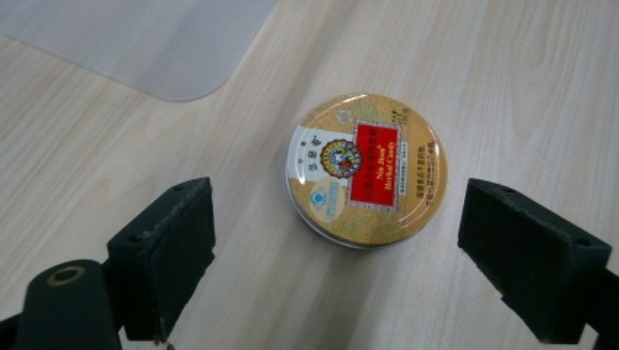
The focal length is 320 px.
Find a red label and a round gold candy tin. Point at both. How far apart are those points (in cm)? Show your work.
Red label: at (373, 184), depth ≈ 13.4 cm
Round gold candy tin: at (367, 162), depth ≈ 13.7 cm
Offset in the image plane ≈ 1.0 cm
Depth offset = 13.7 - 13.4 = 0.3 cm
Distance = √(offset in the image plane² + depth offset²) = √(1.0² + 0.3²) = 1.0 cm
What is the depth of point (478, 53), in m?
0.188
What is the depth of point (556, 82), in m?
0.182
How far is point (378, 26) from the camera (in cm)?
19.3
